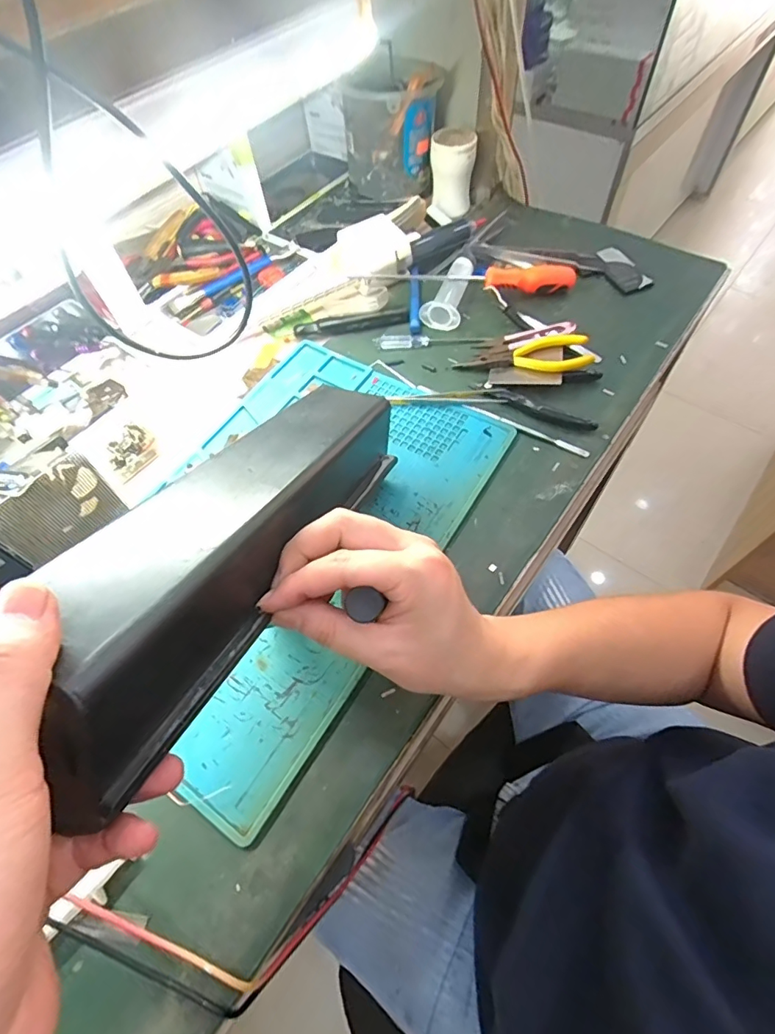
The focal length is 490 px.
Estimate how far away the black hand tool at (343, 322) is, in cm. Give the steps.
Edge pixels: (294, 333), (409, 315)
True size across the line of sight ~ 12.6 cm
Apparent size = sqrt((409 - 294)**2 + (333 - 315)**2) = 116 px
Depth = focal length * true size / apparent size = 490 * 12.6 / 116 = 53.2 cm
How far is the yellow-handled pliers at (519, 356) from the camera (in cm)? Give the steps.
Edge pixels: (458, 365), (596, 357)
True size across the line of sight ~ 13.5 cm
Apparent size = sqrt((596 - 458)**2 + (365 - 357)**2) = 138 px
Depth = focal length * true size / apparent size = 490 * 13.5 / 138 = 47.9 cm
